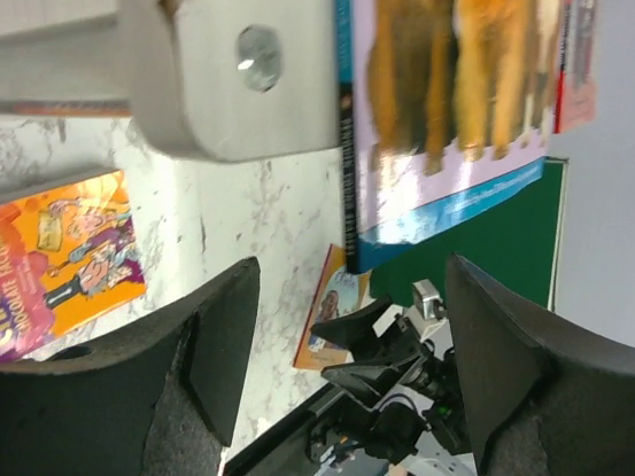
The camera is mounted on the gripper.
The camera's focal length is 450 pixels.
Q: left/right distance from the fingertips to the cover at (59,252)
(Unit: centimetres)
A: 24.0 cm left
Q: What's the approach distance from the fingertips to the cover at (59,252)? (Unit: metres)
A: approximately 0.123 m
